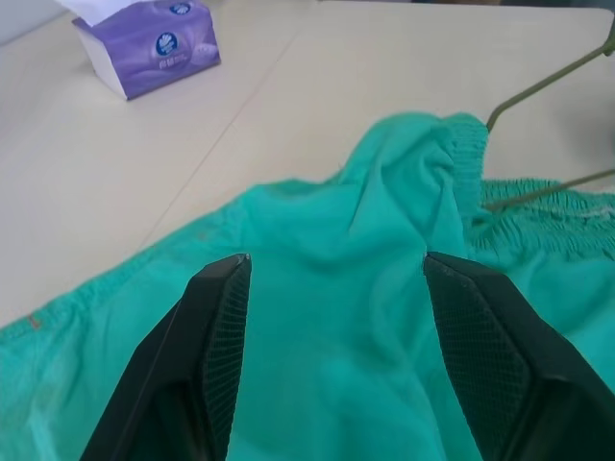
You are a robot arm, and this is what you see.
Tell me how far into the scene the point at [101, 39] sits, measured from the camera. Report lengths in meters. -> 0.363
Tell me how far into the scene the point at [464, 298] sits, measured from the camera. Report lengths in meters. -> 0.078
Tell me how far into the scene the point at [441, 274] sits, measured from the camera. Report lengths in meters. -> 0.093
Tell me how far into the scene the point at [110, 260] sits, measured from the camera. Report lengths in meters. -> 0.247
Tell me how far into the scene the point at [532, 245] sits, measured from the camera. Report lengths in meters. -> 0.219
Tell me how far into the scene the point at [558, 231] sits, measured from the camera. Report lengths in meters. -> 0.227
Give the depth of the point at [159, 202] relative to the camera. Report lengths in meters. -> 0.286
